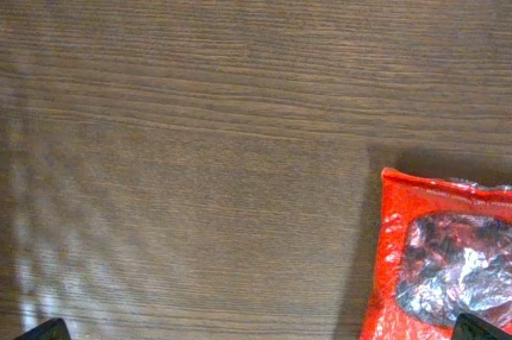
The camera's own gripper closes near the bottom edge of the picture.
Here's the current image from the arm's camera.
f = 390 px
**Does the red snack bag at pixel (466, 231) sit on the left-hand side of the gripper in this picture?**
no

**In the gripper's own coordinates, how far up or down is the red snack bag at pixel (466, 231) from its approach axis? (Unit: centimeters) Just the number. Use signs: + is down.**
5.1

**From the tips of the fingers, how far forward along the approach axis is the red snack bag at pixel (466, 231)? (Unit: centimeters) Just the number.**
13.9

